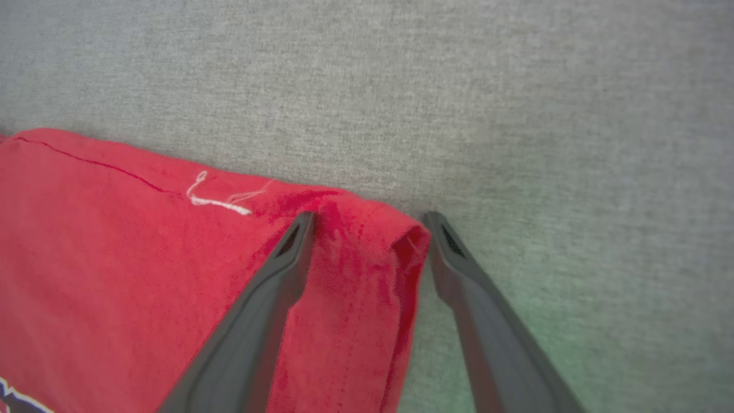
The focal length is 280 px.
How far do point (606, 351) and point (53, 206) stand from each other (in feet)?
0.777

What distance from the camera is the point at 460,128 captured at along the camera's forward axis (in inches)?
3.84

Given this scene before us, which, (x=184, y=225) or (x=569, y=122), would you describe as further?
(x=184, y=225)

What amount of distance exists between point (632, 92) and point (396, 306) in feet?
0.345

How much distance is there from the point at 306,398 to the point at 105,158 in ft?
0.444

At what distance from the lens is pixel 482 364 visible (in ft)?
0.207

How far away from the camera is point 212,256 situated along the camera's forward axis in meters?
0.111

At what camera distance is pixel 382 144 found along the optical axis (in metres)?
0.102

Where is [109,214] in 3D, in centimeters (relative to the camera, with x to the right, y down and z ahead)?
(-11.6, 0.5, 12.3)

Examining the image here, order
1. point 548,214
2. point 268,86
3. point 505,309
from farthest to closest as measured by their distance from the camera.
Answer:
point 268,86
point 548,214
point 505,309

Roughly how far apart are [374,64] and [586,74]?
73 mm

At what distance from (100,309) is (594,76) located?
0.218 meters

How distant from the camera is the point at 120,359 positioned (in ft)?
0.389

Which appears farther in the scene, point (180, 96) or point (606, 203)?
point (180, 96)

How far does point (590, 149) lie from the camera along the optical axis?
0.089 metres

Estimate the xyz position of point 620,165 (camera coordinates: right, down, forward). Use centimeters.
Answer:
(8.1, -1.2, 8.7)

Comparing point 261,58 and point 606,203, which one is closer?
point 606,203

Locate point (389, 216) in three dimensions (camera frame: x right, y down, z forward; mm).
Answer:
(7, 4, 89)

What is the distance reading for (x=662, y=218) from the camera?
83 mm

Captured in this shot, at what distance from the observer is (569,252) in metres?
0.088

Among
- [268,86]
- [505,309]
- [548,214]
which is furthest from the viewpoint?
[268,86]

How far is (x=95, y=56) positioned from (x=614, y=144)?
23.4 centimetres

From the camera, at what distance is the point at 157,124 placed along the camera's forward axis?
125 mm
